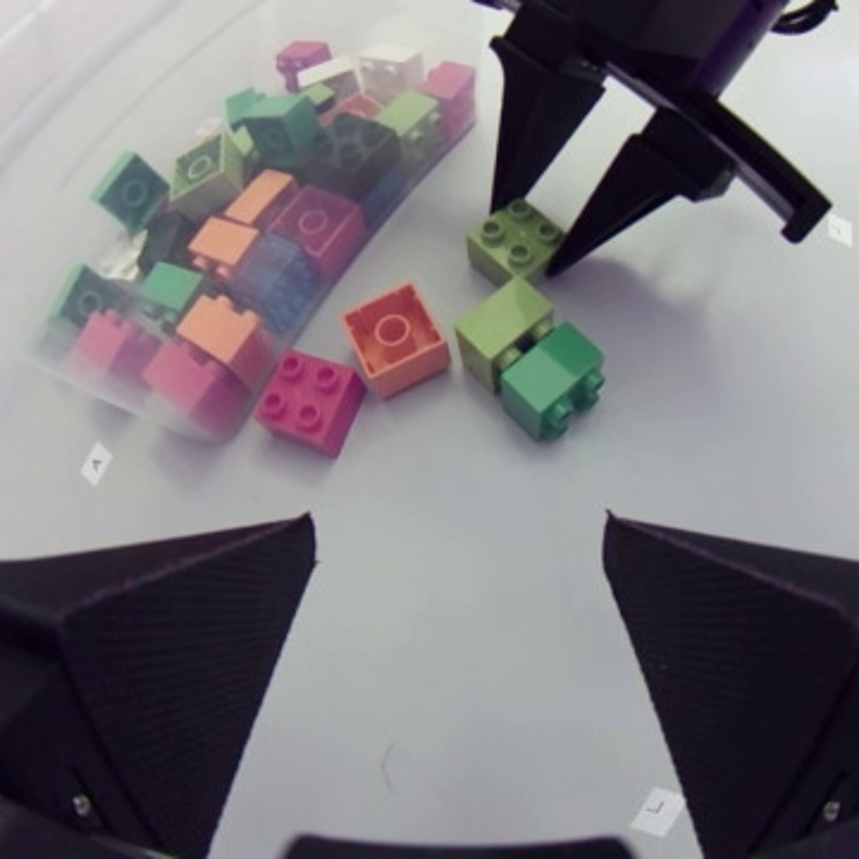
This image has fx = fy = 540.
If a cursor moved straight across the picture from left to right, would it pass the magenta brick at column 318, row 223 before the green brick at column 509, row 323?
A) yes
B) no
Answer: A)
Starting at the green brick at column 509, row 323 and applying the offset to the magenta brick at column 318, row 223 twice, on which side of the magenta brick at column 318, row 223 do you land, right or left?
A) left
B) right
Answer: A)
